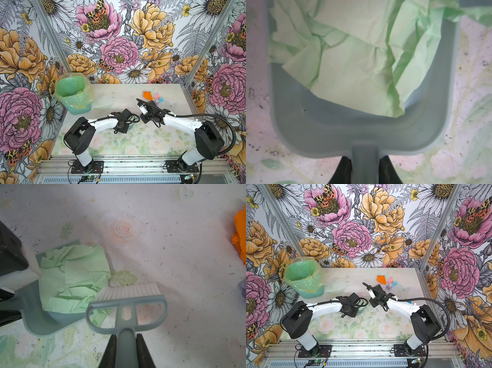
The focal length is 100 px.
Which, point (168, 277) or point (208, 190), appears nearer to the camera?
point (168, 277)

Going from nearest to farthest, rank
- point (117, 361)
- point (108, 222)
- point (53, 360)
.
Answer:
point (117, 361)
point (53, 360)
point (108, 222)

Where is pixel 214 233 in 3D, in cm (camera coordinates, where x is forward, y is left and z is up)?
(20.6, -18.3, 8.1)

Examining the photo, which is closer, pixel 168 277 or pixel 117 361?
pixel 117 361

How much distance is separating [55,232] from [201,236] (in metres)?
0.287

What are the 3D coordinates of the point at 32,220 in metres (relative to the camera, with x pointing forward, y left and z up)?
(0.217, 0.180, 0.102)

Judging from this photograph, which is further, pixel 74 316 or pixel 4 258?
pixel 74 316

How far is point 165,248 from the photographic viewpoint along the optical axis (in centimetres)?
20.0

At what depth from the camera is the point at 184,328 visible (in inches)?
6.66

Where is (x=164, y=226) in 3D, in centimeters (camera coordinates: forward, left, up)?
(21.0, -8.3, 9.3)

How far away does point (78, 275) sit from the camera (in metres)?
0.167

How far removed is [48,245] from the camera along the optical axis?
0.206m

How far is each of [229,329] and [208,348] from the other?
50 millimetres

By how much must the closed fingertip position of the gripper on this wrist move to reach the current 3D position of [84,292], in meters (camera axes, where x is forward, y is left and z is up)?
(0.073, 0.063, 0.031)

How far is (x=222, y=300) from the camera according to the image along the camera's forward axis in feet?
0.583

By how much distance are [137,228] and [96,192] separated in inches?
4.59

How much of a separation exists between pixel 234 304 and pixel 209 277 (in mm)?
59

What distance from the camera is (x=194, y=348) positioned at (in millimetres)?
162

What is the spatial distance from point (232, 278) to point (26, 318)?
0.345 meters

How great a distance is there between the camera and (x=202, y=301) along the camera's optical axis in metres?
0.178

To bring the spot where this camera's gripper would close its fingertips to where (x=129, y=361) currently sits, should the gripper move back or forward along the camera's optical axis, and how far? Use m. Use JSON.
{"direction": "back", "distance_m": 0.030}

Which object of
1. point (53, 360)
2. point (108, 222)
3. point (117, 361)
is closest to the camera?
point (117, 361)

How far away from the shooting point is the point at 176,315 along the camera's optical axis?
174mm

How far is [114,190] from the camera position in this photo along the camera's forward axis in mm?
230

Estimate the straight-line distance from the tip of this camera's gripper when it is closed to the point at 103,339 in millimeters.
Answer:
95

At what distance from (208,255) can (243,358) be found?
0.173 m

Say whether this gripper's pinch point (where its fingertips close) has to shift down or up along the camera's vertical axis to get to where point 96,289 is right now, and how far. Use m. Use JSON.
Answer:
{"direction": "up", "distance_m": 0.034}
